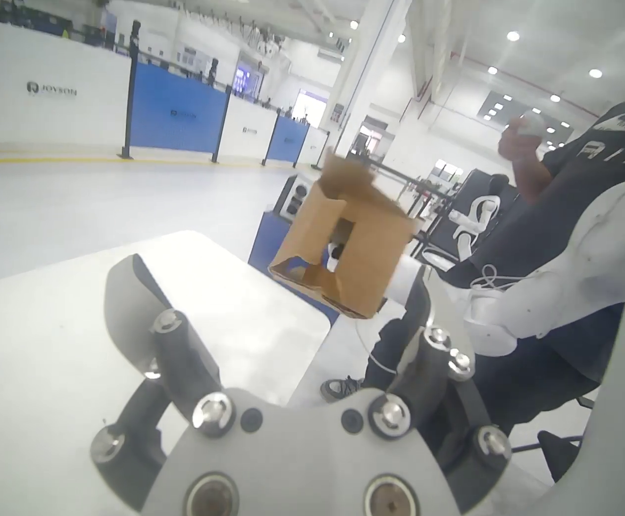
depth reading for pixel <436, 95>	6.47 m
farther one between pixel <516, 81> and pixel <529, 56>	pixel <516, 81>
measured depth of pixel <118, 169>	2.51 m
pixel <397, 2> depth (from camera)	4.54 m
pixel <334, 63> range from camera	5.83 m
depth of pixel <250, 242>	2.33 m
pixel <397, 2> ↔ pixel <250, 242> distance	6.09 m
